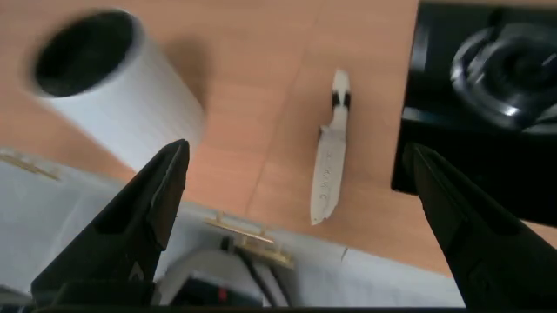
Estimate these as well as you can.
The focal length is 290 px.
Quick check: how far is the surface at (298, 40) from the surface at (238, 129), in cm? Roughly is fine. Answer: My estimate is 22 cm.
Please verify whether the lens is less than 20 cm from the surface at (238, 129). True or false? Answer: False
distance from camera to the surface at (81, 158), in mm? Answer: The depth is 512 mm.
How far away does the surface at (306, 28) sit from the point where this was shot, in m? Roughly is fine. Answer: Around 0.57 m.
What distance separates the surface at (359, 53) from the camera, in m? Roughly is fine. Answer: Depth: 0.53 m.
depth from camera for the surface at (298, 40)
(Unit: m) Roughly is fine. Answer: About 0.56 m.
